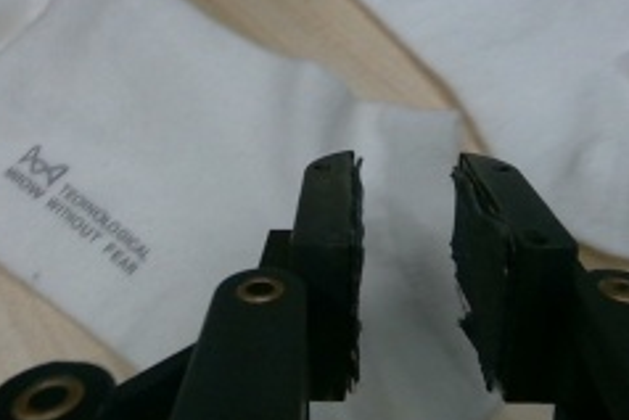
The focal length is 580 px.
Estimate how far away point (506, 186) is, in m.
0.088
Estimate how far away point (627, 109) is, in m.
0.153
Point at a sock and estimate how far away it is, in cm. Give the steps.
Position in the image: (101, 130)
Opposite edges: (93, 331), (267, 53)
Size in pixels = sqrt((267 - 93)^2 + (331 - 53)^2) = 328 px
Actual size ≈ 8.2 cm
Distance = focal length * actual size / size in pixels = 580 * 8.2 / 328 = 14.5 cm
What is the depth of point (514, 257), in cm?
7.2
